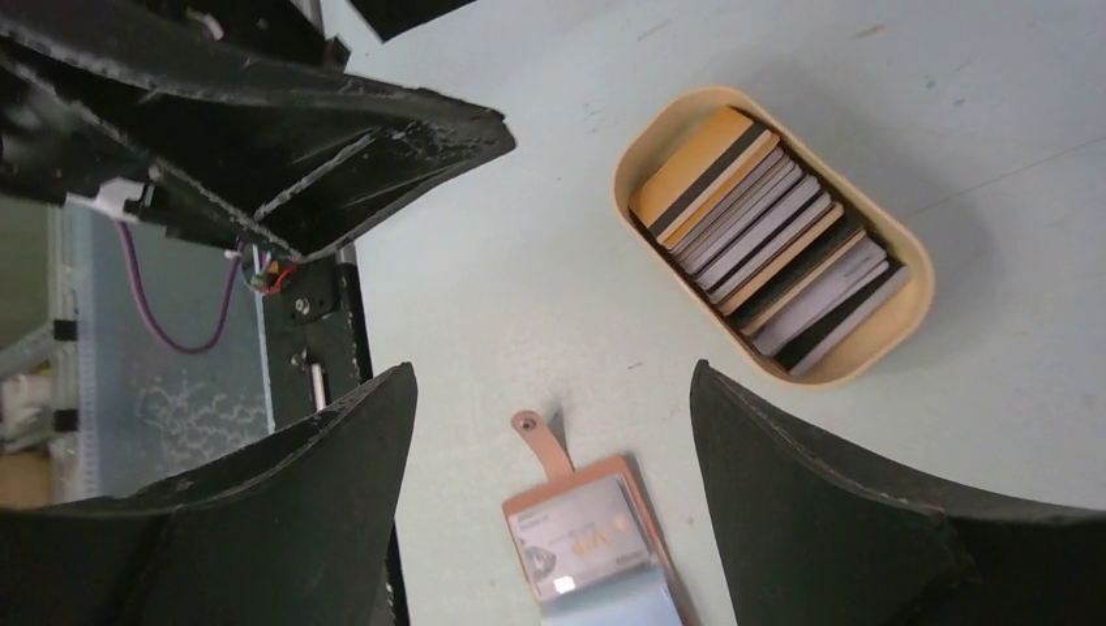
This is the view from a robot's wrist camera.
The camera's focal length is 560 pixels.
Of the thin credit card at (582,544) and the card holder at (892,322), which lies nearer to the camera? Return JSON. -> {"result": "card holder"}
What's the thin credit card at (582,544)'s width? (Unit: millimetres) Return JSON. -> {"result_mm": 60}
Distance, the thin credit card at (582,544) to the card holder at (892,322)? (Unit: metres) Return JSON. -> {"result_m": 0.236}
